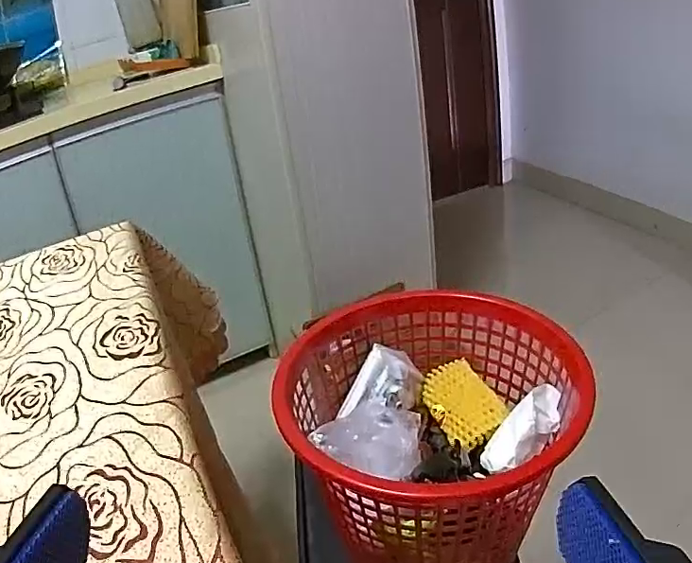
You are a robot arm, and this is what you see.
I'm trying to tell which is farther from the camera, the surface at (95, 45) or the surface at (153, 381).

the surface at (95, 45)

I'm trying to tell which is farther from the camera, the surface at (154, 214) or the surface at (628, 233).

the surface at (628, 233)

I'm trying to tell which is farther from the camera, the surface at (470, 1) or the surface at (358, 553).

the surface at (470, 1)

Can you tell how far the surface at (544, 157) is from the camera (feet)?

7.7 feet

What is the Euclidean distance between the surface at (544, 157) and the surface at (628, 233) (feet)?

1.8 feet

